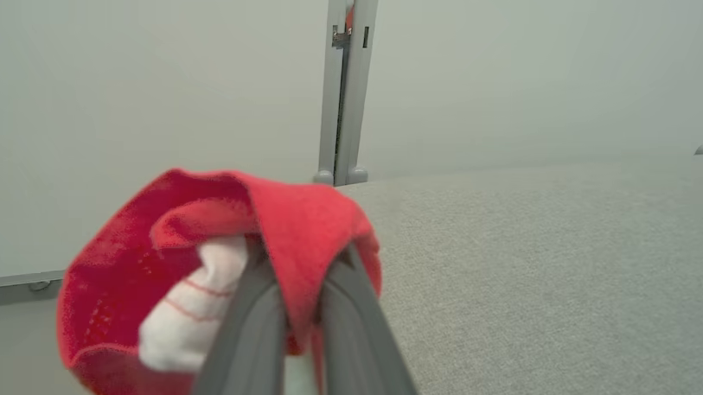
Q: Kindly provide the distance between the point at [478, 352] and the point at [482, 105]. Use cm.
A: approx 62.9 centimetres
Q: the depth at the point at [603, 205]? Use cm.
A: 49.3 centimetres, roughly.
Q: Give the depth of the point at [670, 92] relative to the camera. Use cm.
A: I'd say 100.5 centimetres.
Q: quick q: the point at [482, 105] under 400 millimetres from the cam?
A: No
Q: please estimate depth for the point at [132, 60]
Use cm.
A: The camera is 58.3 centimetres from the point at [132, 60].
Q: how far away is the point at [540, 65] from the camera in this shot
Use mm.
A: Approximately 848 millimetres.
